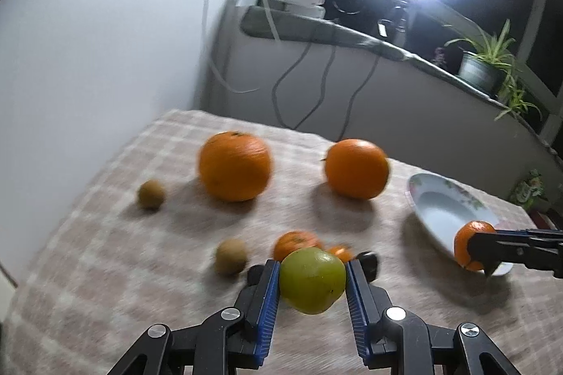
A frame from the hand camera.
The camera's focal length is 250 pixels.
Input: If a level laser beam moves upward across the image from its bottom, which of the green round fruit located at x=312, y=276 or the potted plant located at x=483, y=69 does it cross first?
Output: the green round fruit
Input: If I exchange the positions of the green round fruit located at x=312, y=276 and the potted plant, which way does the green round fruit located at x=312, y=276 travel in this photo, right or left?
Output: right
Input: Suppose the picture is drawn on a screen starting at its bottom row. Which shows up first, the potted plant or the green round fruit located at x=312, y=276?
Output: the green round fruit
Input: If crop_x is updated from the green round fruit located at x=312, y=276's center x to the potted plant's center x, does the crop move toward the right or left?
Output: right
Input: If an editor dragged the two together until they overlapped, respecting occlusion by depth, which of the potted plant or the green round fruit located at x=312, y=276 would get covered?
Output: the potted plant
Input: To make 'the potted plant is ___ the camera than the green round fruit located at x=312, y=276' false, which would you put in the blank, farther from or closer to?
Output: closer to
